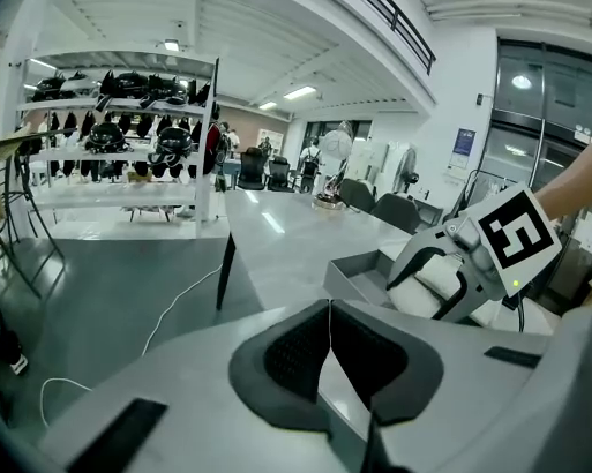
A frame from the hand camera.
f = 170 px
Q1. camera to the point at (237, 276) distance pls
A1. 52 in

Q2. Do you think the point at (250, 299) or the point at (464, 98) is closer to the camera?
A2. the point at (250, 299)

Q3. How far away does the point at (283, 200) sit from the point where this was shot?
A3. 30 in

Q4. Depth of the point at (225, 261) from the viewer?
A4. 33 in

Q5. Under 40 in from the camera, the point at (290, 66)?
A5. no

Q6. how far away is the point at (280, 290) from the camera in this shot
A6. 11 in

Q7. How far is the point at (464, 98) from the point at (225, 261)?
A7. 153 in

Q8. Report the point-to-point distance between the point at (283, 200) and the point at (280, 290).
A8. 21 in

